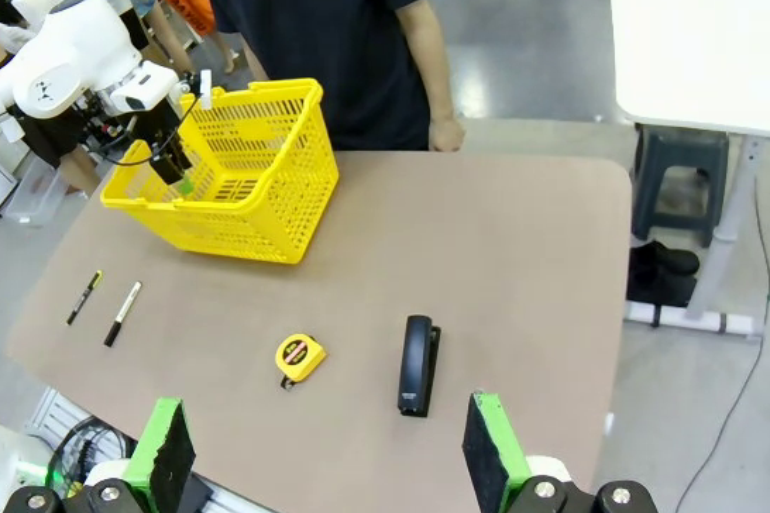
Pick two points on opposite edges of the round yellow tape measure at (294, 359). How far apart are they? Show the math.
True span ≈ 5.9 cm
Edges: (283, 371), (314, 340)
Apparent span = √((314 − 283)² + (371 − 340)²) = 44 px
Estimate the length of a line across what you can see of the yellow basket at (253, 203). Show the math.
True span ≈ 27.6 cm
Edges: (212, 253), (230, 93)
Apparent span = √((230 − 212)² + (253 − 93)²) = 161 px
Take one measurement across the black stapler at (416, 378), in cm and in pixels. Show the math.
True span ≈ 11.6 cm
Edges: (411, 414), (425, 317)
Apparent span = √((425 − 411)² + (414 − 317)²) = 98 px
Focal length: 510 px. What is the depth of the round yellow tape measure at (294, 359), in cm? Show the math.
Distance = focal length × true span / apparent span = 510 × 5.9 / 44 = 68.4 cm
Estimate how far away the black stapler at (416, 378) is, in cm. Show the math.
Distance = focal length × true span / apparent span = 510 × 11.6 / 98 = 60.4 cm
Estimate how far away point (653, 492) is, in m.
1.07
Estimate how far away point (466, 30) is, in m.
2.57
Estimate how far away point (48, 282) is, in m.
1.09
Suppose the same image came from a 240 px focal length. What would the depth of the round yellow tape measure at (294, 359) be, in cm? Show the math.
Distance = focal length × true span / apparent span = 240 × 5.9 / 44 = 32.2 cm
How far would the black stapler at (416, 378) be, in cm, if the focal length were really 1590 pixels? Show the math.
Distance = focal length × true span / apparent span = 1590 × 11.6 / 98 = 188.2 cm
